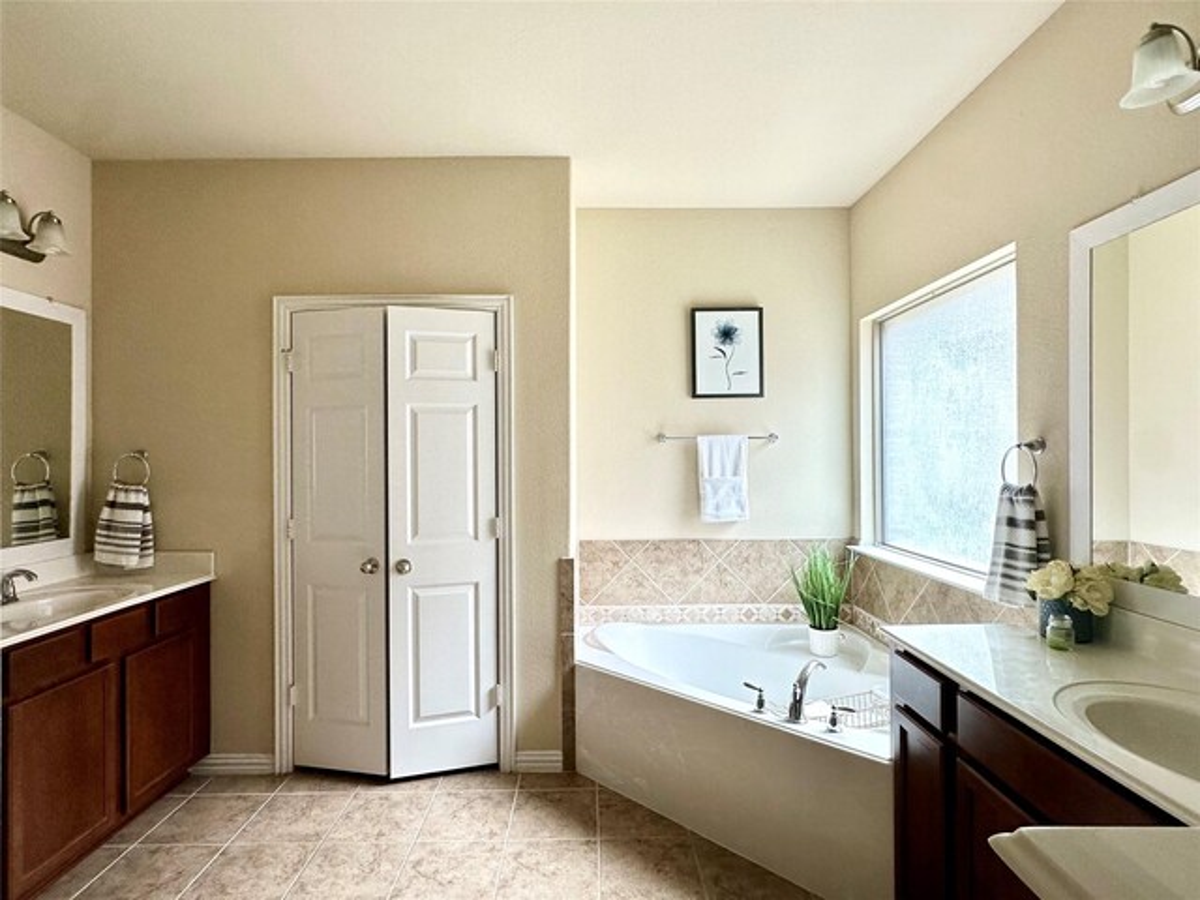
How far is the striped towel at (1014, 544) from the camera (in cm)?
186.0
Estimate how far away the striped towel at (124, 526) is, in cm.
252.9
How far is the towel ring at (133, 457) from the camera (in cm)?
267.8
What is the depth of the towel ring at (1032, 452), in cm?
196.5
